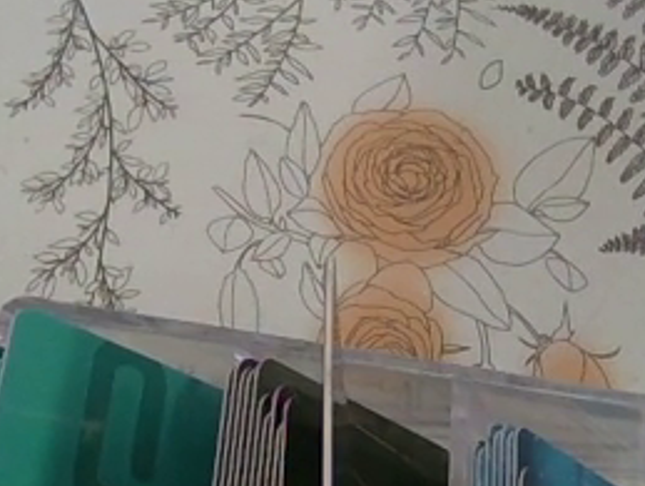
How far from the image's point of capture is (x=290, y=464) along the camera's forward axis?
130 millimetres

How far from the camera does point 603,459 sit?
16.5 centimetres

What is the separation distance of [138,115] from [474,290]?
0.086 meters

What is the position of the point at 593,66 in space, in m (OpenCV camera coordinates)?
(0.065, -0.042, 0.239)

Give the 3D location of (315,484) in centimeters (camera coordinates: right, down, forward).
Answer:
(-0.1, 3.3, 13.1)

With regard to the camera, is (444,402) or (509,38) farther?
(509,38)

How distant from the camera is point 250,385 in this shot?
135mm

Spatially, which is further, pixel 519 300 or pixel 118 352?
pixel 519 300

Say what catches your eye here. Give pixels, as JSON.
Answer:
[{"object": "card", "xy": [332, 454]}]

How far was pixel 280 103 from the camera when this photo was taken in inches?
9.07

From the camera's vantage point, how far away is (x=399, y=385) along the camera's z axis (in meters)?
0.151

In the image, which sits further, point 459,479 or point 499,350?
point 499,350

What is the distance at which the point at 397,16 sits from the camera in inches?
9.59

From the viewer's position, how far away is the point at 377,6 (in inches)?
9.64

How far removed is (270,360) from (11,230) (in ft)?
0.320

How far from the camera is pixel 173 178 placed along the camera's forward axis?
0.220 m

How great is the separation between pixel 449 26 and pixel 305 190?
58 mm
